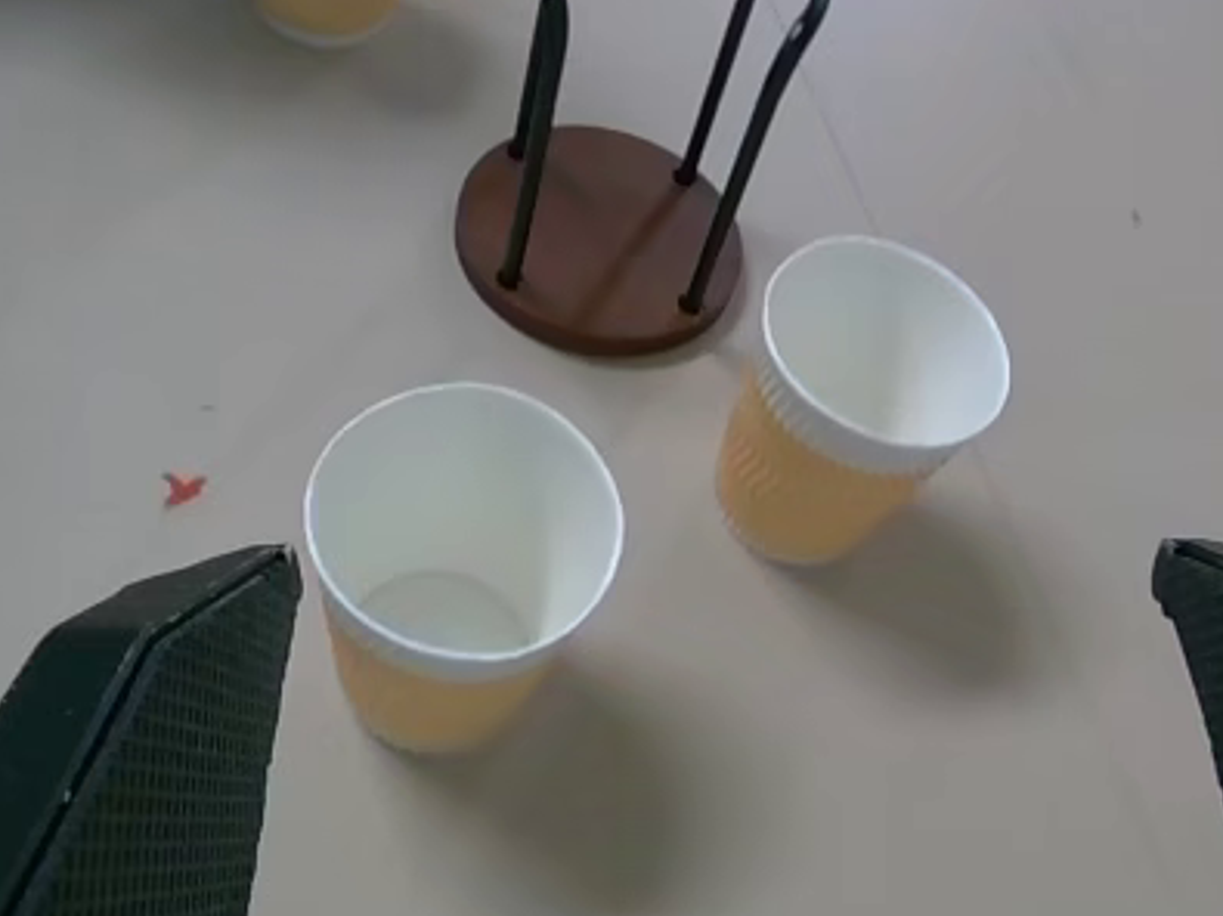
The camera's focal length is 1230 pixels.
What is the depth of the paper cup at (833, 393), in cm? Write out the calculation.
Actual size: about 9.8 cm
Edge pixels: (721, 501), (956, 276)
Apparent size = sqrt((956 - 721)^2 + (501 - 276)^2) = 325 px
Depth = focal length * actual size / apparent size = 1230 * 9.8 / 325 = 37.1 cm
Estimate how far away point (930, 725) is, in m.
0.369
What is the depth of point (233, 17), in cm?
46.8
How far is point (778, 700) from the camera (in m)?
0.363
